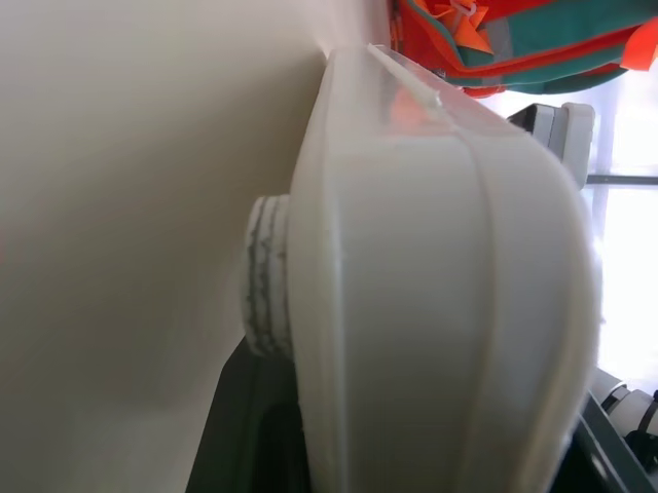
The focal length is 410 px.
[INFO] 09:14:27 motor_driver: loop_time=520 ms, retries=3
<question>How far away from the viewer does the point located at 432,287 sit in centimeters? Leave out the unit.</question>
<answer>5.2</answer>
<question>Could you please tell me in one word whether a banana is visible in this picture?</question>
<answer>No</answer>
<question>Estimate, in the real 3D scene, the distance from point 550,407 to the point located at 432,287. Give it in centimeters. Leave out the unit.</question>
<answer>2.3</answer>
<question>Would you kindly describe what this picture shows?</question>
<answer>A smooth white plastic object with rounded edges fills the middle of a close-up view, with a pale surface to its left, dark parts below, and orange and green material at the top right.</answer>
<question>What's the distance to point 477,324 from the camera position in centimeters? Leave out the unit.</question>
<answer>5.1</answer>
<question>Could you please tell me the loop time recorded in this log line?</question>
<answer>520 ms</answer>
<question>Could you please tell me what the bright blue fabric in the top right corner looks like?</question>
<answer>It's orange and green, not bright blue.</answer>
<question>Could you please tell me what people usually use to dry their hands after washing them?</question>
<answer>A towel</answer>
